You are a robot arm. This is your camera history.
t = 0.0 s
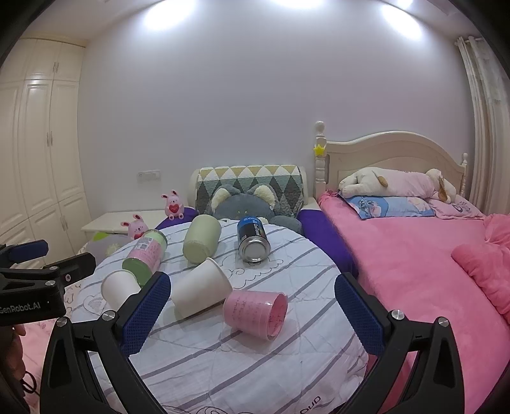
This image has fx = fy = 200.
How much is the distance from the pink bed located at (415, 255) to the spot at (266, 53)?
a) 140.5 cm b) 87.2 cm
a
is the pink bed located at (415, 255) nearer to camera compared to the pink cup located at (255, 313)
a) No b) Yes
a
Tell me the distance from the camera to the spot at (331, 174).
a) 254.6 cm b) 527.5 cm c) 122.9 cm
c
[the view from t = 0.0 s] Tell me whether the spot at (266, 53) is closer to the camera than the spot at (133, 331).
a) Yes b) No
b
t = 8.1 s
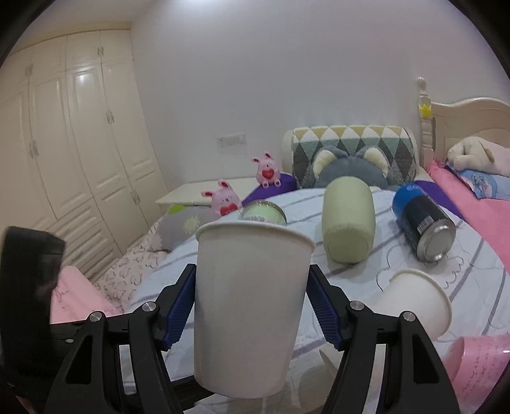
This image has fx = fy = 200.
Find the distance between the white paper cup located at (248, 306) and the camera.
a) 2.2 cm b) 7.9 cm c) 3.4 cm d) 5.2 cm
b
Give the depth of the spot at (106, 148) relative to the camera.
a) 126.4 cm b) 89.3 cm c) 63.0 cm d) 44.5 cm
a
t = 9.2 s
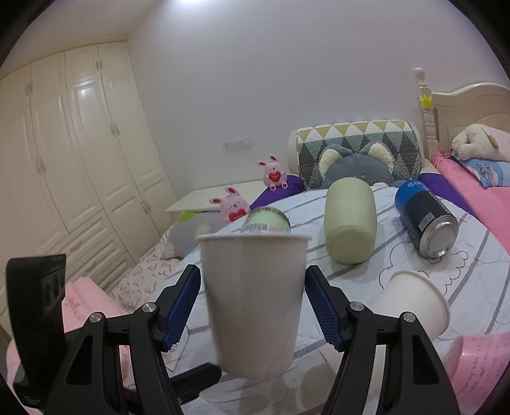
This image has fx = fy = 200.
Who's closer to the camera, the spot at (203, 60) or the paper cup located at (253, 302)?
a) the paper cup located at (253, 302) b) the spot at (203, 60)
a
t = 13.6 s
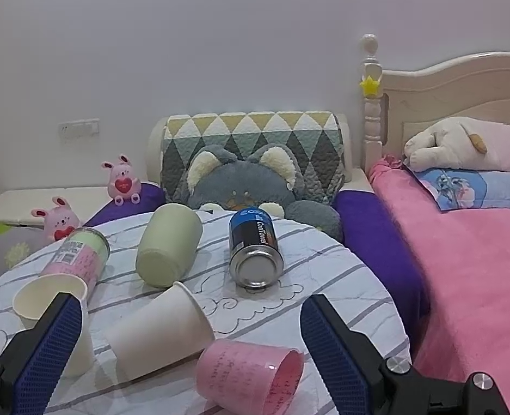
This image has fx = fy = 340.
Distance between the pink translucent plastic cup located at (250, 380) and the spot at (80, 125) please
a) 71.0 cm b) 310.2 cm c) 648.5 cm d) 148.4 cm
d
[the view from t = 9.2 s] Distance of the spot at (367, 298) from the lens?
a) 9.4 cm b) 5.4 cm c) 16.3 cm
c
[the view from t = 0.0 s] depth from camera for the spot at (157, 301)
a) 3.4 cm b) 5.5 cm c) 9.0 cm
c
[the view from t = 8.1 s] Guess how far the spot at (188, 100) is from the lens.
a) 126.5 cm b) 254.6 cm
a
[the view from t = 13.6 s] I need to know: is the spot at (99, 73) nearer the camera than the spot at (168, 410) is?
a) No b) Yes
a
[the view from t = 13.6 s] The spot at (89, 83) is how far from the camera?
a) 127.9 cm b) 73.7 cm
a
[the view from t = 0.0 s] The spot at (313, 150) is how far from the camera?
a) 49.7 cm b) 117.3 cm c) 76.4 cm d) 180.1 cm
b
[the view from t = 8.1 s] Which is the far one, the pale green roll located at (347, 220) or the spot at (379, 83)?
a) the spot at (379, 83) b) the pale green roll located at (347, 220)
a
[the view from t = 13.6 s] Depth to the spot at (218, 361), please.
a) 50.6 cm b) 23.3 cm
b
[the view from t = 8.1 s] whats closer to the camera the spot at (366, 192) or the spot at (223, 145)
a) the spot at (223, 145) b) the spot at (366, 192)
b
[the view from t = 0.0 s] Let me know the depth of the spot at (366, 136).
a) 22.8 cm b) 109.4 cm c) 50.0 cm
b
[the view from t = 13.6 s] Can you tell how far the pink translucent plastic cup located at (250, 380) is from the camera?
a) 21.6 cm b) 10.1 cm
a
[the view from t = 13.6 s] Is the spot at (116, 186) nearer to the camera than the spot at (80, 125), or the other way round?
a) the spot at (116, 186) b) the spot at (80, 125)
a
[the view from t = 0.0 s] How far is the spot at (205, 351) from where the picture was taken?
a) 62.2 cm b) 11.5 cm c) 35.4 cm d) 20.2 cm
d
